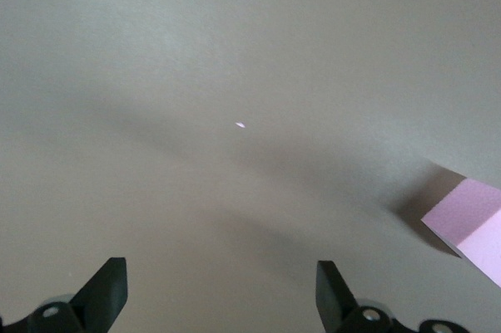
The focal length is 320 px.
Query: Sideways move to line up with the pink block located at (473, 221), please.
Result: Right 20.2 centimetres
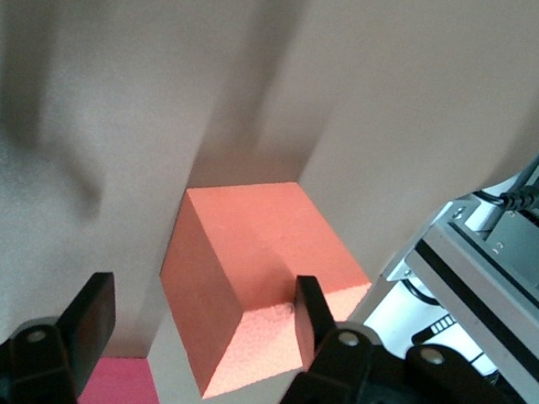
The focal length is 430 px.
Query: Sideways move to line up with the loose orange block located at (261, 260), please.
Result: Right 2.2 centimetres
